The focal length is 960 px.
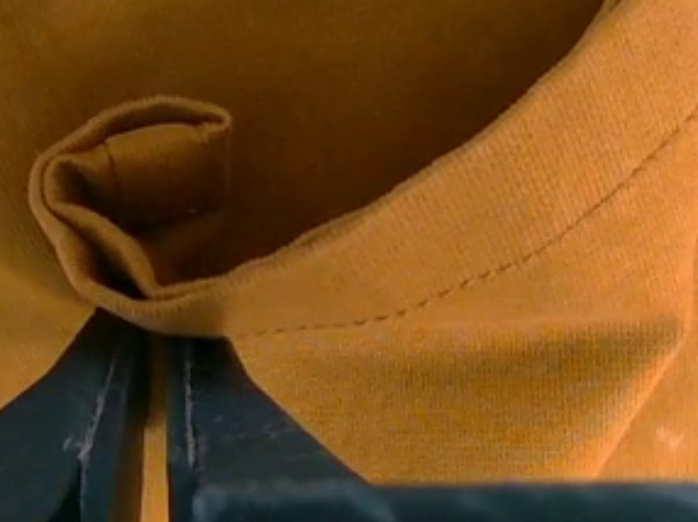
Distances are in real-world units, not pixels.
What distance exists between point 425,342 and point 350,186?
27mm

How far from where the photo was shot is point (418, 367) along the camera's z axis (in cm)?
15.1

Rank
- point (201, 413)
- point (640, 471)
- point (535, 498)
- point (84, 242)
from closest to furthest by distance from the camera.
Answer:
point (535, 498) < point (201, 413) < point (84, 242) < point (640, 471)

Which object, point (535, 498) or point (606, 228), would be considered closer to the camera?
point (535, 498)

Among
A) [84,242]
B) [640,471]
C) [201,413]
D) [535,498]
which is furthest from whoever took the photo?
[640,471]

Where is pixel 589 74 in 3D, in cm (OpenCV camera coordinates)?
(3.1, -2.5, 13.0)

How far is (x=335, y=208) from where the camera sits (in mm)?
146

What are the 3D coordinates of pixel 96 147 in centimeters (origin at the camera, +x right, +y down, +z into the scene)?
(-3.4, -1.5, 12.6)

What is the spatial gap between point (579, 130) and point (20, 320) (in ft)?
0.282

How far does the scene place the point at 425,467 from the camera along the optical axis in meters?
0.156

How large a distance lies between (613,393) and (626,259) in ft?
0.078

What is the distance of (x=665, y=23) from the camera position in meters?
0.132

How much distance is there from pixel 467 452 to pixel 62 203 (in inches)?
2.98

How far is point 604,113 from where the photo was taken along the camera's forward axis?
0.134m

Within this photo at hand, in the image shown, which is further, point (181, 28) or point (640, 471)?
point (640, 471)

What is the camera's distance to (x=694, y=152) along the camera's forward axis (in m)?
0.145

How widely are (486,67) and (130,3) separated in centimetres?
5.2

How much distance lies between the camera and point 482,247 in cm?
13.7

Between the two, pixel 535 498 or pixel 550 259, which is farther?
pixel 550 259

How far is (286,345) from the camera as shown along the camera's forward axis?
0.474 ft

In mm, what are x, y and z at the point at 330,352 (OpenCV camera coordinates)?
(-3, 14, 147)

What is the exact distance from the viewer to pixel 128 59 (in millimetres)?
129

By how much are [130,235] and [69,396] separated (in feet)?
0.130
